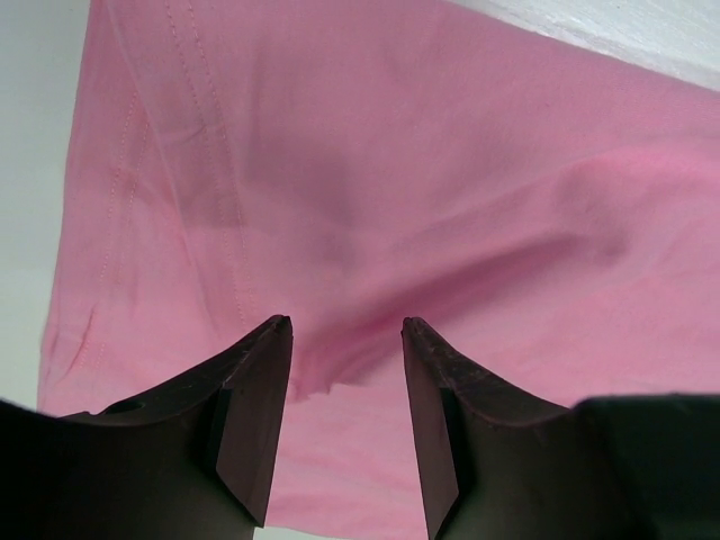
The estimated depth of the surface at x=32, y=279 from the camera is 193 mm.
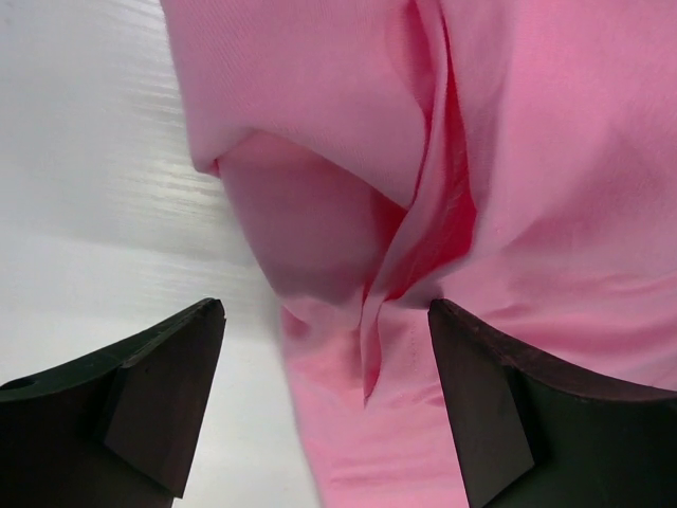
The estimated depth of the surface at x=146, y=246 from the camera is 151 mm.
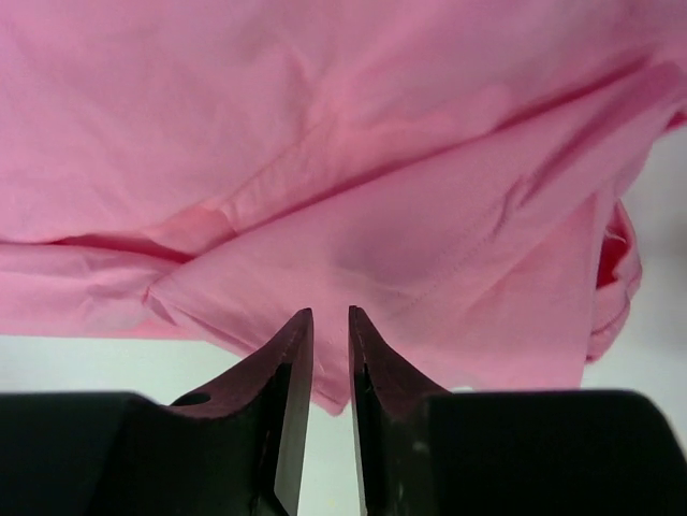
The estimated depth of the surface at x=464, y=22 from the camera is 127 mm.
